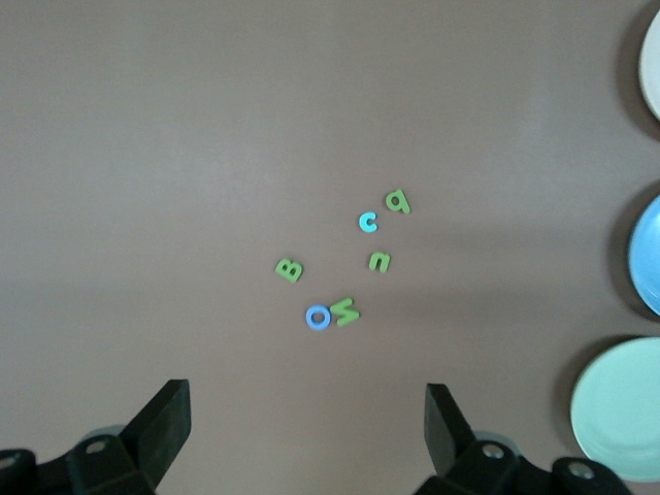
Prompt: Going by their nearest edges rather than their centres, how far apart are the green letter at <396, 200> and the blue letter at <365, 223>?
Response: About 1.9 centimeters.

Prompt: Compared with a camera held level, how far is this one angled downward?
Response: About 83°.

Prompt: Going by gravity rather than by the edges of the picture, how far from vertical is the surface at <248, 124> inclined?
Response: About 90°.

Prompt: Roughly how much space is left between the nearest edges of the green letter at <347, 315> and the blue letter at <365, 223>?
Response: About 9.0 centimeters.

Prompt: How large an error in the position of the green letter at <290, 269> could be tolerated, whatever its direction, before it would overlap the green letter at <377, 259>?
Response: About 8.9 centimeters.

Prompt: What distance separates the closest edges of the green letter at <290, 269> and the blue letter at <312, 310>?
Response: About 4.0 centimeters.

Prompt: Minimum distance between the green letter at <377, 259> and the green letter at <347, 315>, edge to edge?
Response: About 4.5 centimeters.

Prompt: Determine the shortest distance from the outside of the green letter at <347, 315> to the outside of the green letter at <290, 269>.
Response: About 5.7 centimeters.

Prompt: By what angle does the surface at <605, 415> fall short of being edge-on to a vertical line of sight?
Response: About 90°.

